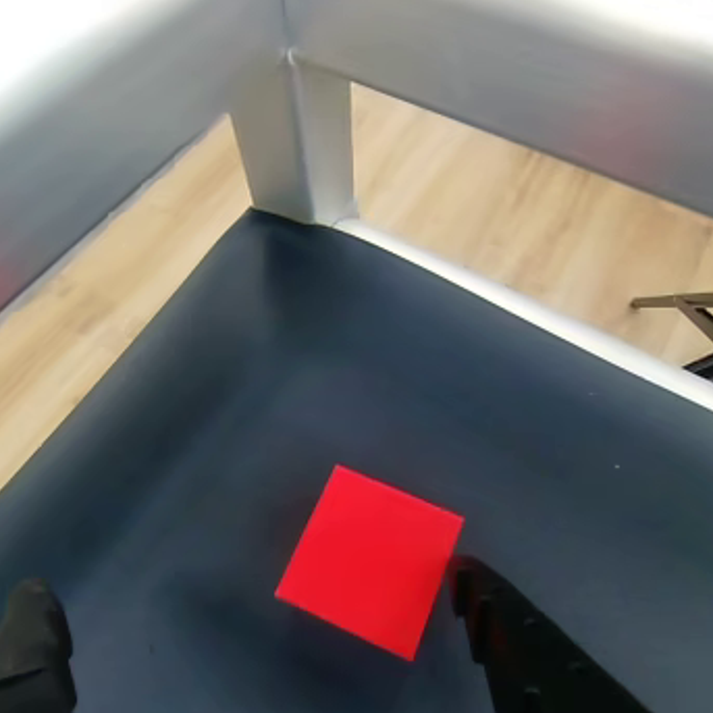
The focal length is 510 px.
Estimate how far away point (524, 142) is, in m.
0.103
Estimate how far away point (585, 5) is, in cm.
8.2
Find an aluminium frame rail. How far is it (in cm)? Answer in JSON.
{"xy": [541, 19], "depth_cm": 8.5}
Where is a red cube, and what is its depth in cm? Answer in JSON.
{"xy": [368, 560], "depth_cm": 11.5}
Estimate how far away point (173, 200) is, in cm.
122.6
